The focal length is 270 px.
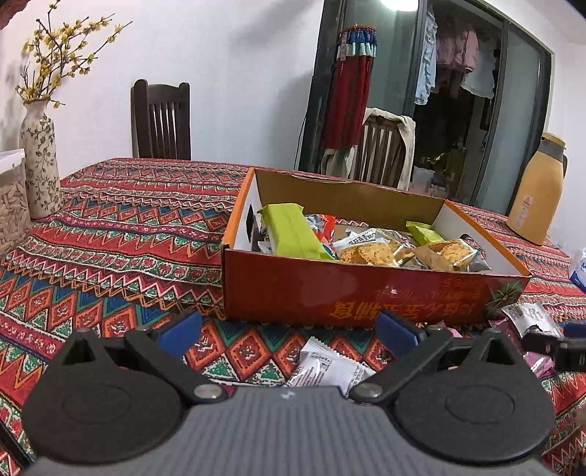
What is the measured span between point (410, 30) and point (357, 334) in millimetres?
2303

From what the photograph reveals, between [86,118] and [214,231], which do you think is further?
[86,118]

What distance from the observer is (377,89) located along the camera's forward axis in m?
1.74

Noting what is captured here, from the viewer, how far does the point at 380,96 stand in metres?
1.76

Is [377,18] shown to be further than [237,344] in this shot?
Yes

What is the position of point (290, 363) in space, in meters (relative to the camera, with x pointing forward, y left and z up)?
(0.190, -0.001, -0.088)

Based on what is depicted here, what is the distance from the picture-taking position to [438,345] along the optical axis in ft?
0.26

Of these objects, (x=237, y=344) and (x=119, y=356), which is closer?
(x=119, y=356)

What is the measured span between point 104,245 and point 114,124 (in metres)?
0.54

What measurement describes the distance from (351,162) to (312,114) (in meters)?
0.44

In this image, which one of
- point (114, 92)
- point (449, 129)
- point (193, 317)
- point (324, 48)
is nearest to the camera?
point (193, 317)

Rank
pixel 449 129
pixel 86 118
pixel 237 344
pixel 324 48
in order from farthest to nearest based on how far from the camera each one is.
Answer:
pixel 449 129 > pixel 324 48 > pixel 86 118 > pixel 237 344

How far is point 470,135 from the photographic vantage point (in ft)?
10.10

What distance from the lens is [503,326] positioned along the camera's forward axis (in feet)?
0.70

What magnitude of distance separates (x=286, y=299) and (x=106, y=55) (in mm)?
740

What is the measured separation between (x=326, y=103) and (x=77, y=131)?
1.35m

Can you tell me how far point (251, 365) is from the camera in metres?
0.18

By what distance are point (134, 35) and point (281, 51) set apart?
1257 mm

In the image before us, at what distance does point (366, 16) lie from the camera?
1441mm

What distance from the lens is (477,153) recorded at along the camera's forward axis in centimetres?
289.9

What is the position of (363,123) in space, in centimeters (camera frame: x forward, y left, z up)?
(147.0, -44.0, 71.2)

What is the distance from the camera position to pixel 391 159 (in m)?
1.56

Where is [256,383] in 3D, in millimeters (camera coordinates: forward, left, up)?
(169, 23, -96)
